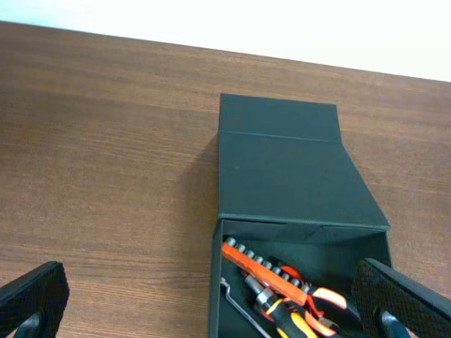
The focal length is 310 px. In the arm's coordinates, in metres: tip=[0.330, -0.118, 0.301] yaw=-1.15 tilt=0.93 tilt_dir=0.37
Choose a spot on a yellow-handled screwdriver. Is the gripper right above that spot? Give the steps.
Yellow-handled screwdriver: at (290, 323)
Where the gripper would land: (190, 312)
Offset right in the picture: about 0.111 m
Offset up in the picture: about -0.012 m
Picture right, in the arm's axes = (cos(yaw), sin(yaw)) = (cos(-1.15), sin(-1.15)) = (0.408, -0.913)
Picture up, in the arm's axes = (-sin(yaw), cos(yaw)) = (0.913, 0.408)
Move = offset right * picture right + offset up * picture up = 0.111 * (0.408, -0.913) + (-0.012) * (0.913, 0.408) = (0.034, -0.106) m
Target = tip + move = (0.330, -0.118) + (0.034, -0.106) = (0.364, -0.224) m
Length of the move = sqrt(0.034^2 + (-0.106)^2) = 0.111 m
Lined up (within 0.02 m)? 0.111 >= 0.02, so no
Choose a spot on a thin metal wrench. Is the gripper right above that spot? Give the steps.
Thin metal wrench: at (241, 311)
Where the gripper would land: (190, 312)
Offset right in the picture: about 0.061 m
Offset up in the picture: about 0.001 m
Picture right, in the arm's axes = (cos(yaw), sin(yaw)) = (cos(-1.15), sin(-1.15)) = (0.408, -0.913)
Picture up, in the arm's axes = (-sin(yaw), cos(yaw)) = (0.913, 0.408)
Move = offset right * picture right + offset up * picture up = 0.061 * (0.408, -0.913) + 0.001 * (0.913, 0.408) = (0.026, -0.055) m
Target = tip + move = (0.330, -0.118) + (0.026, -0.055) = (0.356, -0.173) m
Length of the move = sqrt(0.026^2 + (-0.055)^2) = 0.061 m
Lined up (within 0.02 m)? 0.061 >= 0.02, so no
